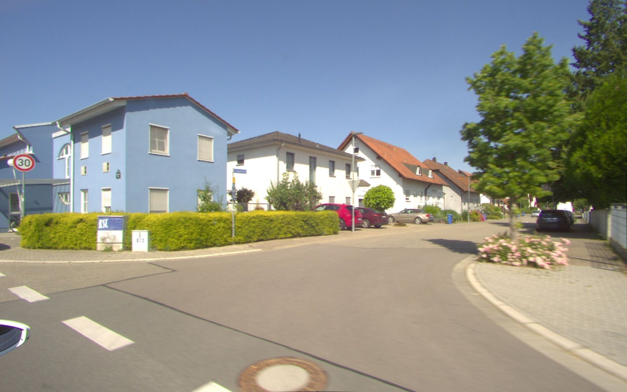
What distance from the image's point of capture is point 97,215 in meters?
12.6

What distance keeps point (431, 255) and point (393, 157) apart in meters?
32.4

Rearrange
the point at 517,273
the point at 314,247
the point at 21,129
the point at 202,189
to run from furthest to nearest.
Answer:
the point at 21,129 > the point at 202,189 > the point at 314,247 > the point at 517,273

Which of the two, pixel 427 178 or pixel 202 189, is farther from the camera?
pixel 427 178

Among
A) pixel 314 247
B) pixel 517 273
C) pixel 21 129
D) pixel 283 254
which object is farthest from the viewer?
pixel 21 129

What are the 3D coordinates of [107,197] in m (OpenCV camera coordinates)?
(-9.55, -0.19, 14.81)

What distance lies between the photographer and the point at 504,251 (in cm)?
843

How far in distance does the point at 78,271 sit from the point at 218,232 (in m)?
4.26

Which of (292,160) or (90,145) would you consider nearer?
(90,145)

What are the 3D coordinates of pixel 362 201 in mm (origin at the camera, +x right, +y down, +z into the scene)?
(4621, -88, 30619)

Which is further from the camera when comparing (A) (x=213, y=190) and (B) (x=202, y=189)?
(B) (x=202, y=189)

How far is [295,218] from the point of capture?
46.5 feet

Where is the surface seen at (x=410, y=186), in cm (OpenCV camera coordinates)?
(1113, -172, 3704)

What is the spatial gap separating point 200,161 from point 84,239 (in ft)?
23.2

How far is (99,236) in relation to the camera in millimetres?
10298

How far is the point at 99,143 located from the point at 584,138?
23411 millimetres

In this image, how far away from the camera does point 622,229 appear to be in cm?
990

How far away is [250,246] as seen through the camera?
1216 cm

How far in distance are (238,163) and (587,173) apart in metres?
20.9

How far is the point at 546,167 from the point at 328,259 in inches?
257

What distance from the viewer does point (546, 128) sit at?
26.3 feet

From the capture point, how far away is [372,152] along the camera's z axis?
122 ft

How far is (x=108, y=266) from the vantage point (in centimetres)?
813
